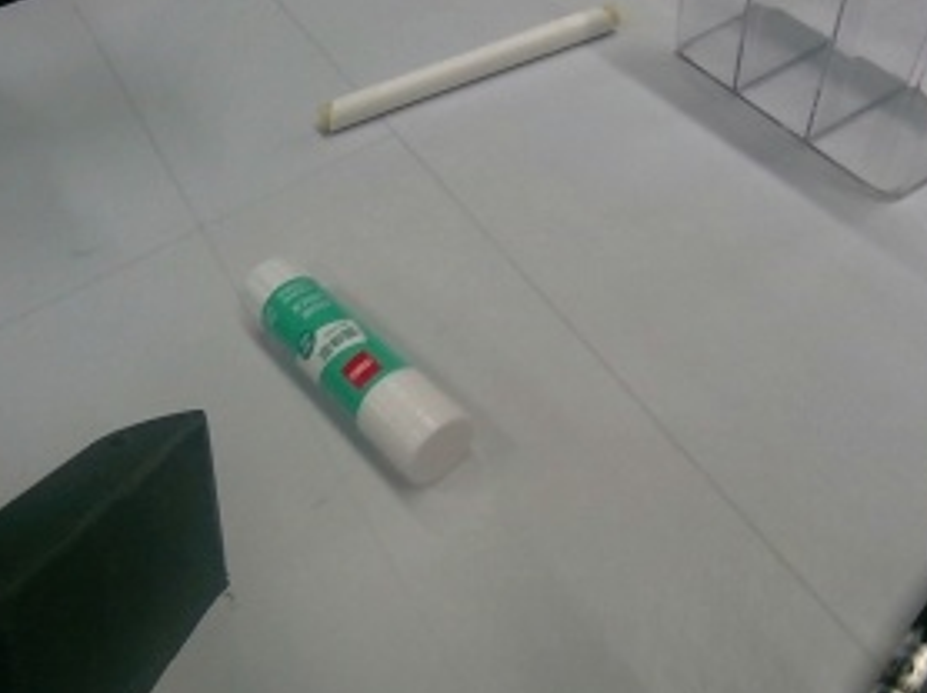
To pick up the green-and-white glue stick @ (408, 418), how wide is it across? Reply in plain English.
For the green-and-white glue stick @ (408, 418), the width is 2.3 centimeters.
Please tell me whether the green-and-white glue stick @ (408, 418) or the white stick @ (551, 31) is farther from the camera. Reply in plain English.
Between the green-and-white glue stick @ (408, 418) and the white stick @ (551, 31), the one lying at greater depth is the white stick.
